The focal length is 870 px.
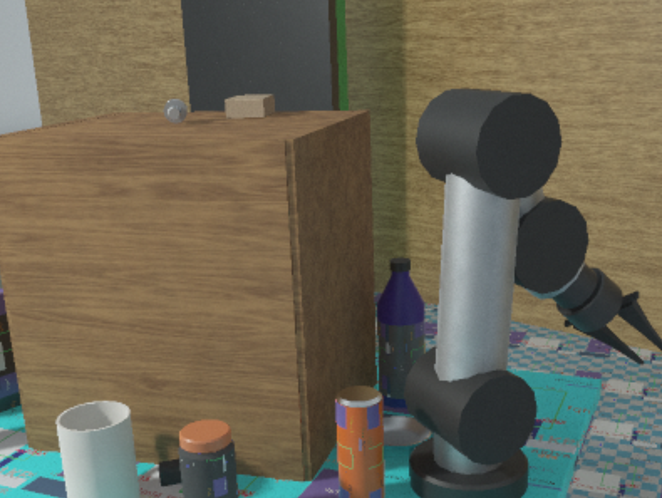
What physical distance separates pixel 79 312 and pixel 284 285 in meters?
0.279

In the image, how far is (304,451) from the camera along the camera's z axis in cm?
103.7

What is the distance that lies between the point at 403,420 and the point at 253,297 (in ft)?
1.012

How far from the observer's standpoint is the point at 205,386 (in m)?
1.052

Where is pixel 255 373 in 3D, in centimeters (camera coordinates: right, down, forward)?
(-9.0, 14.8, 102.6)

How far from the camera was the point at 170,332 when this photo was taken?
104.8 centimetres

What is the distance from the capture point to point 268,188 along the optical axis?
962 mm

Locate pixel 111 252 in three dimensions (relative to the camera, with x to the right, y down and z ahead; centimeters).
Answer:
(-26.3, 0.5, 104.5)

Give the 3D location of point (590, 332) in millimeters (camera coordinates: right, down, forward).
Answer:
(332, 108, 1100)

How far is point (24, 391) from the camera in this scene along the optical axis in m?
1.140

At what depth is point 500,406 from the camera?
0.944 meters

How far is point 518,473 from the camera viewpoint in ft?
3.193

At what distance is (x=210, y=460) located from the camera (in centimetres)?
90.9

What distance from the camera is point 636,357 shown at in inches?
44.20
